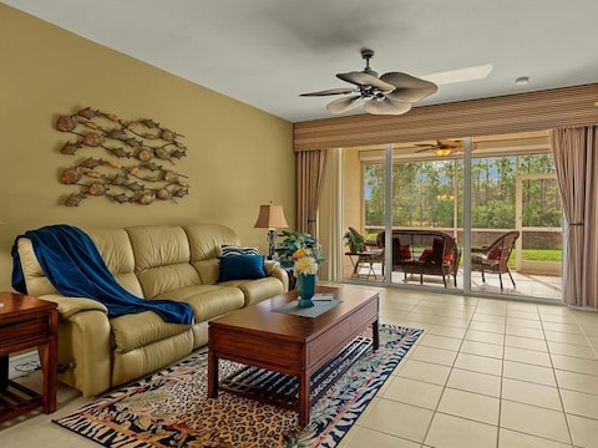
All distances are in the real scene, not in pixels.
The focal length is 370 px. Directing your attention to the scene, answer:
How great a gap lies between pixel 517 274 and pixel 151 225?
4.92 meters

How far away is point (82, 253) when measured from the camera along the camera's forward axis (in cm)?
302

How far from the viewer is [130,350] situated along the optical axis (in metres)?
2.63

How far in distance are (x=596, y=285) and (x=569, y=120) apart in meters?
2.04

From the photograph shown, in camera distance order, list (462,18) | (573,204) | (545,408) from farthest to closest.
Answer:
(573,204), (462,18), (545,408)

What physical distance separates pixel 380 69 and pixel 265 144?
236 cm

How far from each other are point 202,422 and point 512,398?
1946mm

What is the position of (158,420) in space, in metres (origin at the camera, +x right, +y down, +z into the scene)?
(-0.81, 1.14, 2.25)

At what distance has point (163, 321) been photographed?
285 centimetres

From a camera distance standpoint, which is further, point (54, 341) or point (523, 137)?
point (523, 137)

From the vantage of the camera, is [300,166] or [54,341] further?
[300,166]

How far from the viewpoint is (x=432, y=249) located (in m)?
5.43

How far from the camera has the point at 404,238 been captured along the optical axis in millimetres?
5771

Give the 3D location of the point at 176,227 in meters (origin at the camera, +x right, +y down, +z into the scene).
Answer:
(-1.30, 0.03, 4.12)

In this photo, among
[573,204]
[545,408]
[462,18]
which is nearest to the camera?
[545,408]

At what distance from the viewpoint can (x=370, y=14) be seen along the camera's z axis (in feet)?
9.13

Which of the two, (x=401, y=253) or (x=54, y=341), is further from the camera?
(x=401, y=253)

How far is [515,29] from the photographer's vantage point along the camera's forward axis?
2929 mm

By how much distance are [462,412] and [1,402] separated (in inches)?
111

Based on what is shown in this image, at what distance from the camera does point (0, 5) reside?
2.91 metres

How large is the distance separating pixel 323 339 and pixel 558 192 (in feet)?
13.3

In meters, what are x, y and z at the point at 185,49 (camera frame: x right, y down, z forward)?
(-1.05, -1.64, 3.56)

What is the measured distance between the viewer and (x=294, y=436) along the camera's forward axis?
6.67 ft
